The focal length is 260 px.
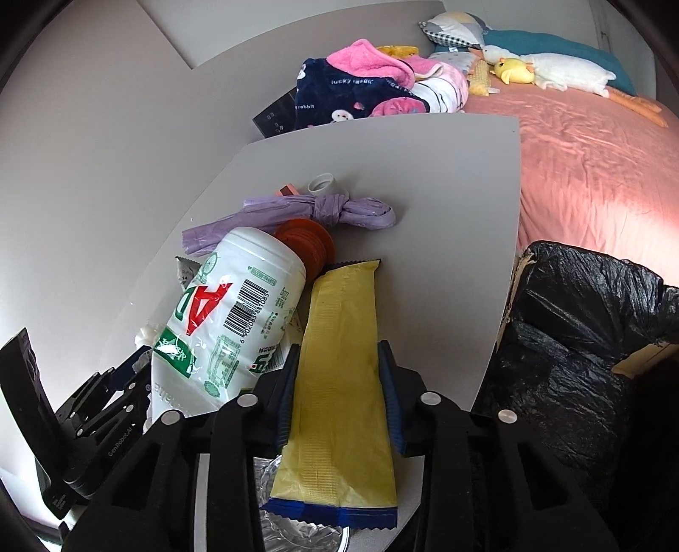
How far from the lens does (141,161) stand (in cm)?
31.1

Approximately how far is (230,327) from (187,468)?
0.249 feet

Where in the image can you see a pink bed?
[594,161]

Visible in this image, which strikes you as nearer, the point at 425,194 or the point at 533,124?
the point at 425,194

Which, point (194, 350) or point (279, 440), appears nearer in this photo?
point (279, 440)

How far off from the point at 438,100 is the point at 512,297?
0.548 m

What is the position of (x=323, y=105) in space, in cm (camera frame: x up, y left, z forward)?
(36.8, 3.3, 43.5)

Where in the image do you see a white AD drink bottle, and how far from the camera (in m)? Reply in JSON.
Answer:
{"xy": [229, 314], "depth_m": 0.120}

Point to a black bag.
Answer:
[573, 331]

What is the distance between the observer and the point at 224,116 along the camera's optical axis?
404mm

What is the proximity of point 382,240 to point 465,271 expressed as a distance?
63 millimetres

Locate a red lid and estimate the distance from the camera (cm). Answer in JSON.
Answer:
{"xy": [306, 242], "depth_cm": 15.7}

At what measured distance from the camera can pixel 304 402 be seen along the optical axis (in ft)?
0.308

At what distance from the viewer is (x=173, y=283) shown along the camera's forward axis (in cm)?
29.2

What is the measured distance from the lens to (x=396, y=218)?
0.186 metres

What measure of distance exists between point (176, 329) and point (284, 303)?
65 mm

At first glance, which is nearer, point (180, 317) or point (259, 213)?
point (180, 317)

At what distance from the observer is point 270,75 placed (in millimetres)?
441

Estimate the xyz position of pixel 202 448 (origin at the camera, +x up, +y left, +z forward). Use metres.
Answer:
(-0.050, 0.043, 0.062)

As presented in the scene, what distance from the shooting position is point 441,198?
7.02 inches

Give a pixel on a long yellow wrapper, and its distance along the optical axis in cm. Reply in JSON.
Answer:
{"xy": [340, 323], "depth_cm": 12.0}

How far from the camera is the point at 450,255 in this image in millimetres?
152

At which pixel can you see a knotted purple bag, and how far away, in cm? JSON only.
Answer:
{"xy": [297, 212], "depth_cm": 17.6}
